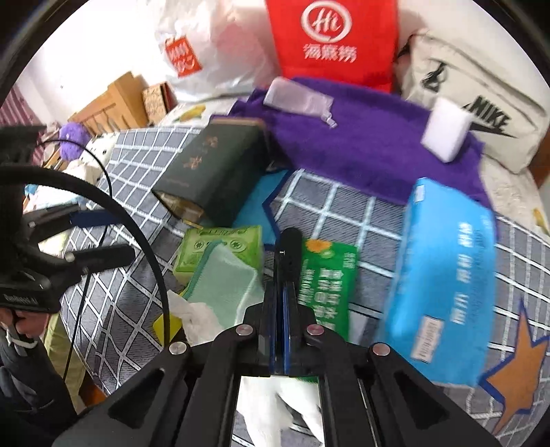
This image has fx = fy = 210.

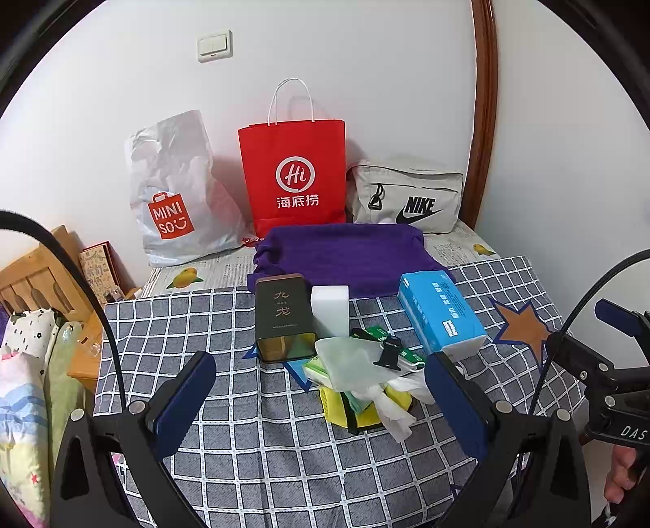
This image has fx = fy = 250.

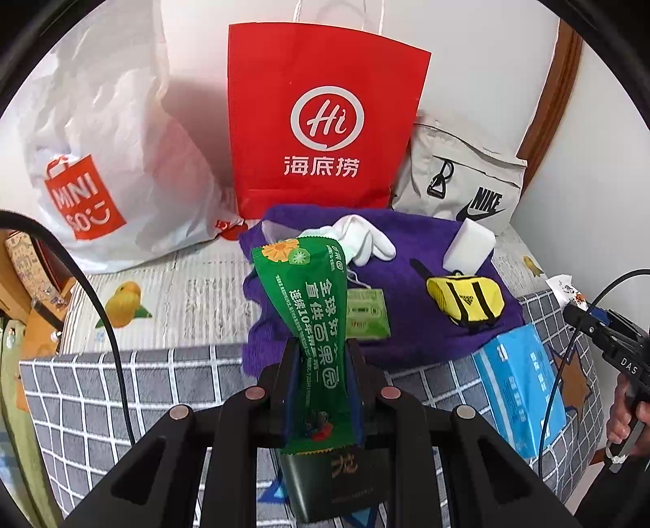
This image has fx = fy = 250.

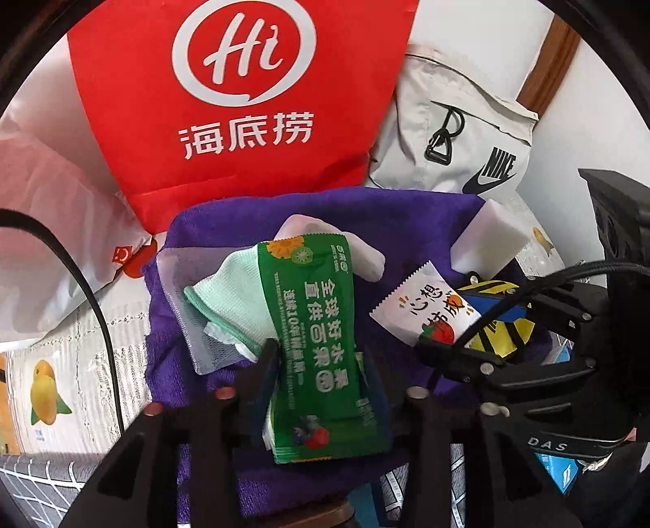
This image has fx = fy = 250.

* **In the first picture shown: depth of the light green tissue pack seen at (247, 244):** 172 mm
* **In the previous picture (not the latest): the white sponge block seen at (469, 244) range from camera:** 293 mm
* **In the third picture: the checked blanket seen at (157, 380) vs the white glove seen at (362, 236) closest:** The checked blanket
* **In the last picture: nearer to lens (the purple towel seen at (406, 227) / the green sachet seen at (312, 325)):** The green sachet
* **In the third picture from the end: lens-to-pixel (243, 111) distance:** 502 mm
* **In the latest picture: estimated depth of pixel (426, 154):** 210 mm
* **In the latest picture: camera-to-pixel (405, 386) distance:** 83 mm
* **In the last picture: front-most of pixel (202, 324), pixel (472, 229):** Pixel (202, 324)
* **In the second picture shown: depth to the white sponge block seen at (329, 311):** 336 mm
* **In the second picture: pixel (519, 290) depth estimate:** 437 mm
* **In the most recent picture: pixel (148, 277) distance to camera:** 176 mm
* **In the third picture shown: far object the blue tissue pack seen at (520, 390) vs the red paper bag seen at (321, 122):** The red paper bag
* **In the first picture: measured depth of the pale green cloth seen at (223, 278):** 148 mm
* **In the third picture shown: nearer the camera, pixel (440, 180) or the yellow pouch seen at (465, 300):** The yellow pouch seen at (465, 300)
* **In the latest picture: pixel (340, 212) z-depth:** 216 mm
